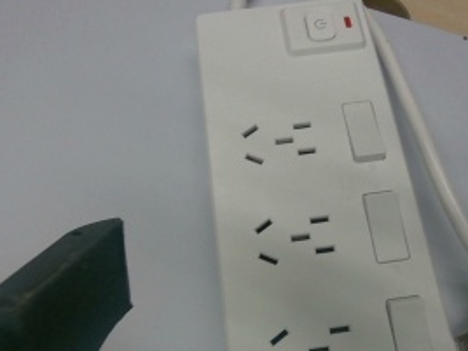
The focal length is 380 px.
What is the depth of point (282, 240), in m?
0.156
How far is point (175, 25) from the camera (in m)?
0.219
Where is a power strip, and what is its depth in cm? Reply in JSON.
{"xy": [343, 348], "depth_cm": 14.4}
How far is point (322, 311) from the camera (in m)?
0.148
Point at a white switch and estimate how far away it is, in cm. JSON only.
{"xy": [320, 20], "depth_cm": 18.4}
